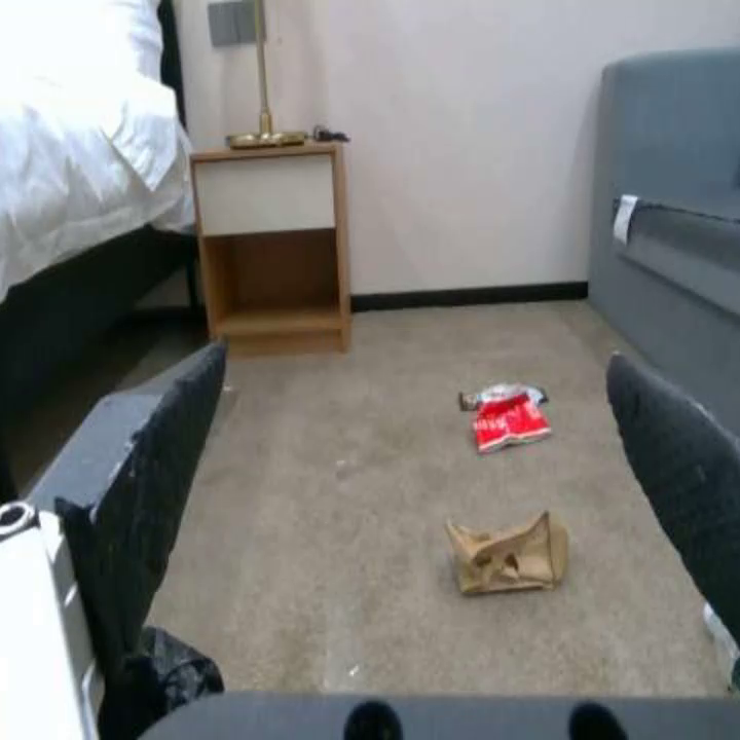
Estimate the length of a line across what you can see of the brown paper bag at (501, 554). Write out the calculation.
True size ≈ 16.7 cm
Endpoints: (456, 559), (567, 549)
Size in the image = √((567 − 456)² + (559 − 549)²) = 111 px
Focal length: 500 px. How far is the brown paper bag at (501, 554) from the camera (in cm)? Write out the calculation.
Depth = focal length × true size ÷ size in the image = 500 × 16.7 ÷ 111 = 75.2 cm
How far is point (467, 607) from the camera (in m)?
0.70
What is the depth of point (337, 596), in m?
0.73
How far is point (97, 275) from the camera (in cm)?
103.9
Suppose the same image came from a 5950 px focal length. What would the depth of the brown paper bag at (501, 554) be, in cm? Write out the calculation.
Depth = focal length × true size ÷ size in the image = 5950 × 16.7 ÷ 111 = 895.2 cm
